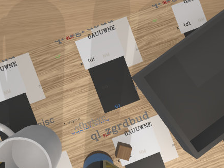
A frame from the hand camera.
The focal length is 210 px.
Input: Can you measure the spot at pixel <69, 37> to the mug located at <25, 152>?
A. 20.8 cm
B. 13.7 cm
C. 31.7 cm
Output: A
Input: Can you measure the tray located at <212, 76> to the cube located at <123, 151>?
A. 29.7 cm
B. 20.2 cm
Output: B
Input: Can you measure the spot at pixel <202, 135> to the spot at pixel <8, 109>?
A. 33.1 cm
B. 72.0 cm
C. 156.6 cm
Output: A
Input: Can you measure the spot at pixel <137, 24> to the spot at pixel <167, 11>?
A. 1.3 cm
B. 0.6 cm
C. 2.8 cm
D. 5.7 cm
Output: D
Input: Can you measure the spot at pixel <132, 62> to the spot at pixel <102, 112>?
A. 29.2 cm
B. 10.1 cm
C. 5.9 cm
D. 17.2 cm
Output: B
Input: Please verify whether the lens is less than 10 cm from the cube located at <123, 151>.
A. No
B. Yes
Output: A
